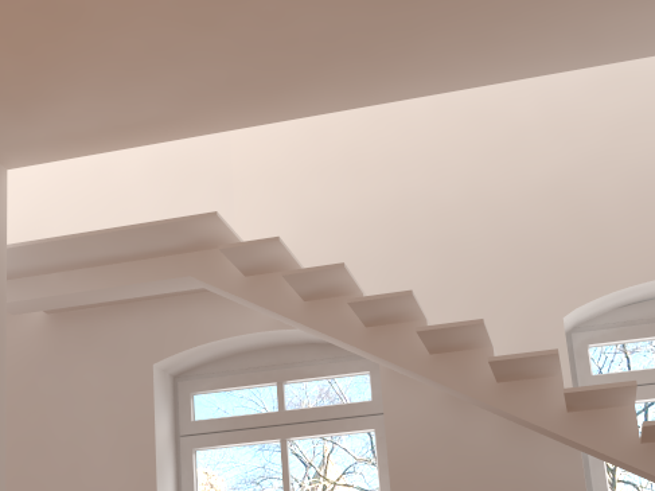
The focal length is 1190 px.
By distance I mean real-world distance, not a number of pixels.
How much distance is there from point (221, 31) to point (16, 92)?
1.01 meters

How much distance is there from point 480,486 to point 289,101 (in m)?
2.23

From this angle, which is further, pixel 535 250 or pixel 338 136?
pixel 338 136

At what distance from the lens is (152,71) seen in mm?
5126

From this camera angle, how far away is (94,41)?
4.84 meters

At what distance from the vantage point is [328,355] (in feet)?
22.7

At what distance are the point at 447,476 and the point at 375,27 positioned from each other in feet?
8.14

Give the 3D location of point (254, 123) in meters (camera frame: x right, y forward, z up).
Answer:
(-0.35, 5.68, 0.58)

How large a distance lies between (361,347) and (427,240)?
3.42 ft

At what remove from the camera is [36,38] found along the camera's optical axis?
4786 millimetres

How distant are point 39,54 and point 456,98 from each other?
274cm

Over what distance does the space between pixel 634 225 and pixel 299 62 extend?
7.36ft

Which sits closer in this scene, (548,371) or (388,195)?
(548,371)

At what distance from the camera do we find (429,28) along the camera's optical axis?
498cm

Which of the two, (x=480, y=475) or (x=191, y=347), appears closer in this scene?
(x=480, y=475)

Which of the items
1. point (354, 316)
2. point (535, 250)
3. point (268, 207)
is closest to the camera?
point (354, 316)

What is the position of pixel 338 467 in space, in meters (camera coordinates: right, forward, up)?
(0.08, 8.48, -1.59)

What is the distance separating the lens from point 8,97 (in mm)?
5232

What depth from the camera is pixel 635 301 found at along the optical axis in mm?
6607

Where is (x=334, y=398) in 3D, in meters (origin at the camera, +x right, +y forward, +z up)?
(0.05, 8.64, -1.11)

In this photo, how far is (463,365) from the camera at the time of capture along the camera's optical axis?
5.69 metres

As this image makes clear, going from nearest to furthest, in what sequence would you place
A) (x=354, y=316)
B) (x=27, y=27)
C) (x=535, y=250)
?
(x=27, y=27) < (x=354, y=316) < (x=535, y=250)

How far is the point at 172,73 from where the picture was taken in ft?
16.9
